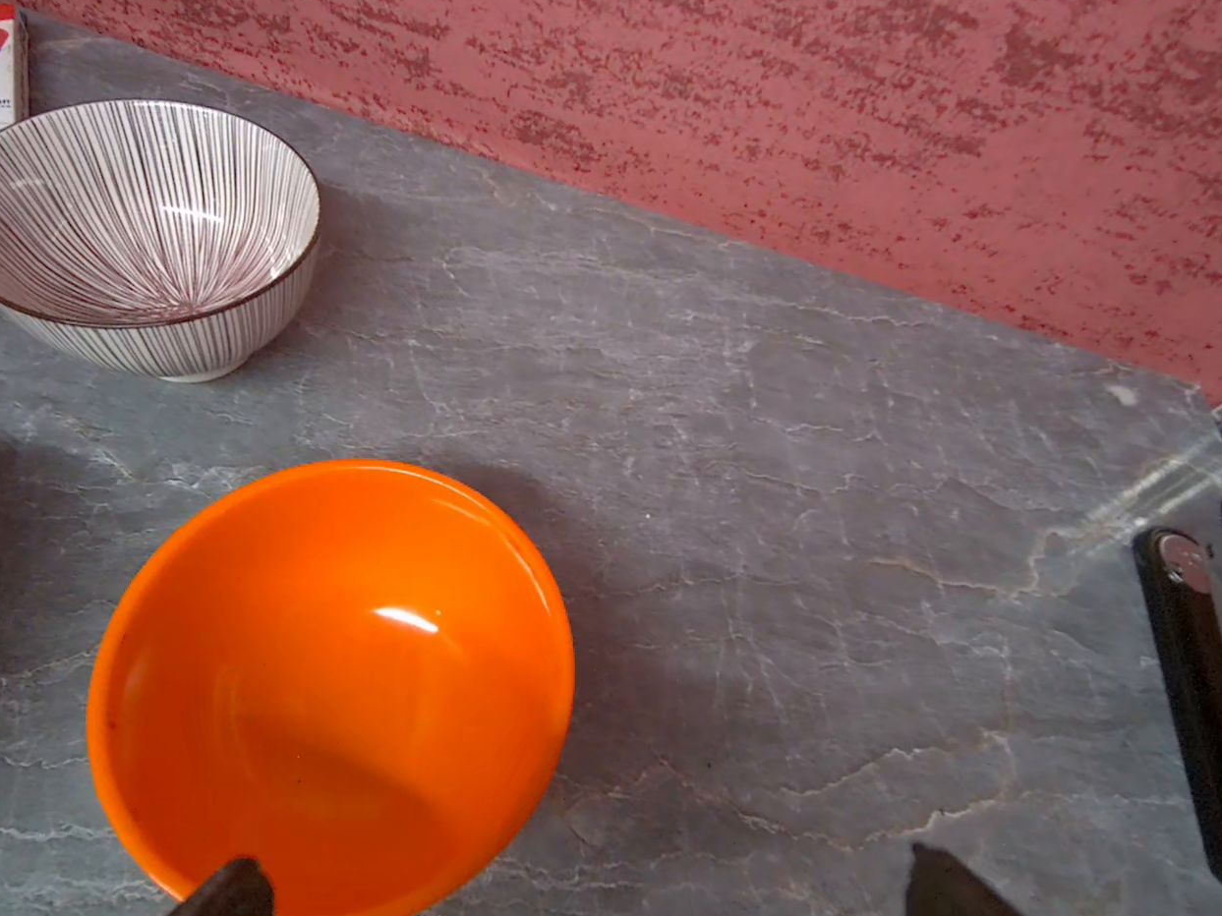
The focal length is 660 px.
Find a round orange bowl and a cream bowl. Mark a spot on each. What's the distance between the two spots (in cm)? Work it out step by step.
Round orange bowl: pixel (336, 674), depth ~ 20.2 cm
Cream bowl: pixel (126, 216), depth ~ 26.3 cm
Gap across the image ~ 18.9 cm
Depth gap = 26.3 - 20.2 = 6.1 cm
Total distance = sqrt(gap across the image**2 + depth gap**2) = sqrt(18.9**2 + 6.1**2) = 19.9 cm
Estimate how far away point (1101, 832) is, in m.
0.240
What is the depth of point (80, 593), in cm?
21.6
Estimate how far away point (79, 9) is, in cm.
39.8
